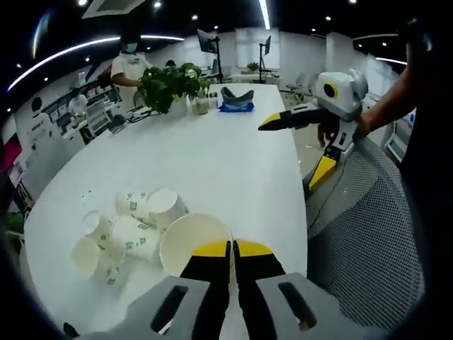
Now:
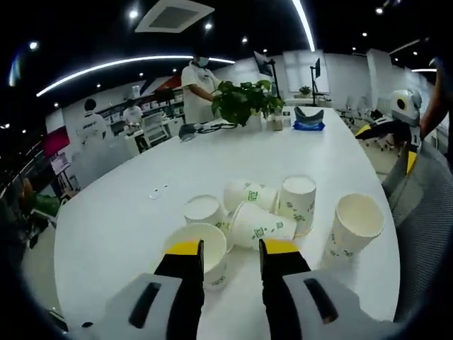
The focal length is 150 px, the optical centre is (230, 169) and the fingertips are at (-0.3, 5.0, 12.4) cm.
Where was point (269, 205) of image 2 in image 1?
[147, 213]
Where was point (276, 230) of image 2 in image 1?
[139, 245]
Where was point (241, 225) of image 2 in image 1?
[117, 238]
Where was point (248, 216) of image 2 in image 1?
[120, 231]
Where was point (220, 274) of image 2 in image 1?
[106, 278]
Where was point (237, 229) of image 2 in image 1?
[115, 241]
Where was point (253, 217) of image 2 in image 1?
[124, 231]
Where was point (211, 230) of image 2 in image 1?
[92, 245]
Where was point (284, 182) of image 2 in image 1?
[149, 198]
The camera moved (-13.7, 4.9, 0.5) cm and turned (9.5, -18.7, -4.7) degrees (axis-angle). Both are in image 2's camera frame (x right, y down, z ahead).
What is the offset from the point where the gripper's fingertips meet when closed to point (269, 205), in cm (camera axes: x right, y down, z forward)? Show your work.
Match in image 1: (147, 213)
Lens distortion: too large to triangulate
Depth by eye ~ 23.6 cm
Right of the camera ~ 6.4 cm
Down from the camera ~ 5.8 cm
Offset = (right, down, depth) - fingertips = (6.4, 5.8, 23.6) - (-0.3, 5.0, 12.4) = (6.7, 0.8, 11.2) cm
Would the fingertips close on that exact spot? no
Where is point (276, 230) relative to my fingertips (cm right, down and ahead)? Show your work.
Match in image 1: (139, 245)
Lens distortion: too large to triangulate
Depth by eye ~ 17.4 cm
Right of the camera ~ 5.9 cm
Down from the camera ~ 7.8 cm
Offset = (right, down, depth) - fingertips = (5.9, 7.8, 17.4) - (-0.3, 5.0, 12.4) = (6.2, 2.8, 5.0) cm
Would the fingertips close on that exact spot? no
